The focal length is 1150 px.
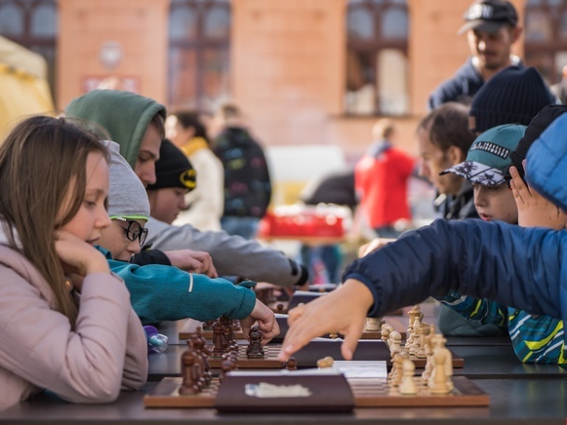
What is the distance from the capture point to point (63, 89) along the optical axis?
22411 millimetres

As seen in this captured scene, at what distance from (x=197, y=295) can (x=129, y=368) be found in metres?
0.56

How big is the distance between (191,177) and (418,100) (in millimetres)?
17850

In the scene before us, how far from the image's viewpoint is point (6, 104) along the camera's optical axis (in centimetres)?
958

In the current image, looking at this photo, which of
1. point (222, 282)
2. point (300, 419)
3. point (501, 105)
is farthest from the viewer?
point (501, 105)

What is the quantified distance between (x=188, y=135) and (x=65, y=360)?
6722 mm

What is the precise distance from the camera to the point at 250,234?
10.1 meters

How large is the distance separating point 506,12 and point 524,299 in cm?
403

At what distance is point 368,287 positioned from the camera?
2.29 meters

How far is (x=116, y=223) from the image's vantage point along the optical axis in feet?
11.0

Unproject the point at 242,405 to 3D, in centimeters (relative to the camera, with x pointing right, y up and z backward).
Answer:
(-7, -35, -209)

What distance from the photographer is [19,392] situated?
2.34 meters

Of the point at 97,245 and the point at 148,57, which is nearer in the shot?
the point at 97,245

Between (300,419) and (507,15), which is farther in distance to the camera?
(507,15)

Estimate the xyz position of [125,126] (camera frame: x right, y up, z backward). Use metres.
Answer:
(-0.55, 0.30, -4.03)

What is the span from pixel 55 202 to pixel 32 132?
0.19 meters

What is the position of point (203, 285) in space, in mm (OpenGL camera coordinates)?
(-209, -190, -3010)

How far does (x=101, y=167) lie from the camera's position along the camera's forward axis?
2590 millimetres

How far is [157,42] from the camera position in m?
22.4

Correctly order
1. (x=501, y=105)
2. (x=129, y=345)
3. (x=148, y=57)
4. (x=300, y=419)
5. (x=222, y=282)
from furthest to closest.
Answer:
(x=148, y=57)
(x=501, y=105)
(x=222, y=282)
(x=129, y=345)
(x=300, y=419)

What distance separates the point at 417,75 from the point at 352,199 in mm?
8261

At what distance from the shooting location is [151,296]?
9.88 feet

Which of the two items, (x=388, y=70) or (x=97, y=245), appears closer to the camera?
(x=97, y=245)
